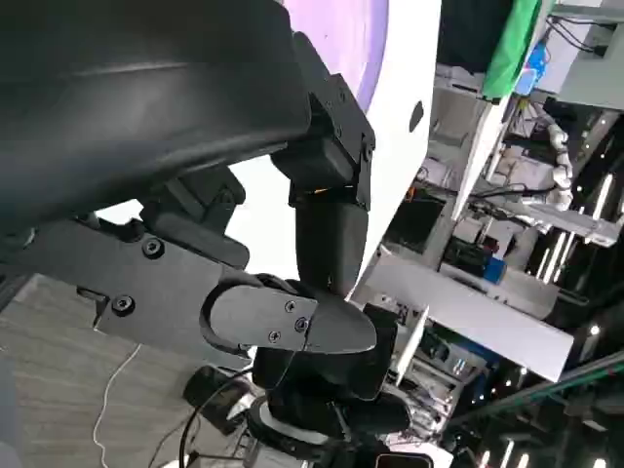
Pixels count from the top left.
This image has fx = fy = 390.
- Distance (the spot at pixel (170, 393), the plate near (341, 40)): 6 ft.
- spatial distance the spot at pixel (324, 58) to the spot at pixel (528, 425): 17 ft.
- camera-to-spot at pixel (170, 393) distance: 6 ft.
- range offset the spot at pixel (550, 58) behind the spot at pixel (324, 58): 4 ft.
